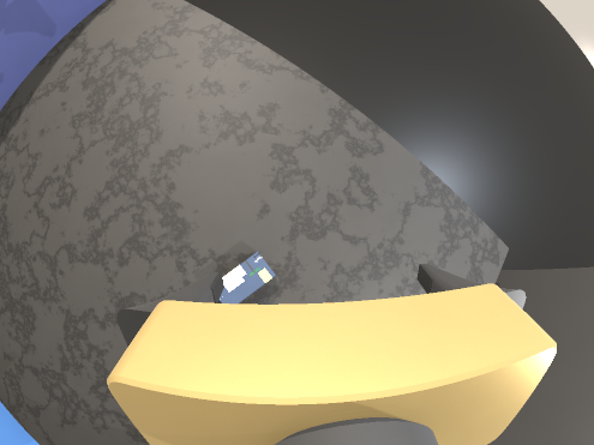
> So which is further, pixel x=580, y=192 or the box at x=245, y=280?
Probably pixel x=580, y=192.
> Say the depth of pixel x=295, y=245. Answer in centimetres.
The depth is 41 cm.
> Let me know the depth of pixel x=52, y=4. Answer in centimetres.
Its depth is about 29 cm.
